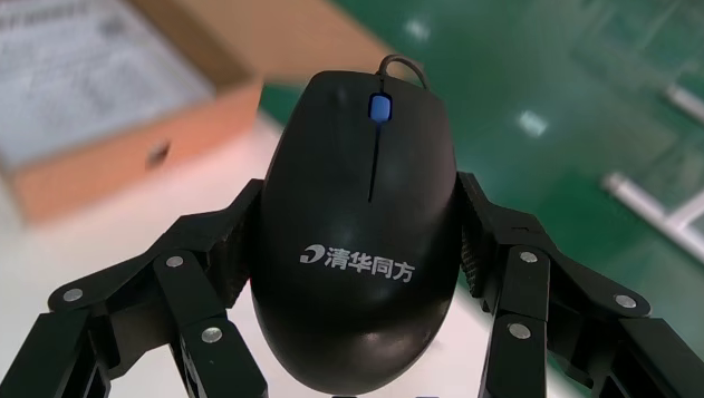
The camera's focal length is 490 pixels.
<question>Does the point at 80,123 or the mouse located at 363,226 sit farther from the camera?</question>
<answer>The point at 80,123.</answer>
<question>Straight-line distance, the point at 509,272 to the mouse located at 363,226? I need it in m.</question>
<answer>0.037m.</answer>
<question>In this picture, how far from the camera is the point at 94,5? I need it in m.</question>
<answer>0.435m.</answer>
<question>camera to the point at 339,387 distance pls
I need it in m.</question>
<answer>0.133m.</answer>
<question>What depth does the camera see the point at 174,154 at? I need it in m.</question>
<answer>0.359m.</answer>
<question>Camera distance of the point at 289,22? I need it in m.</question>
<answer>0.485m.</answer>
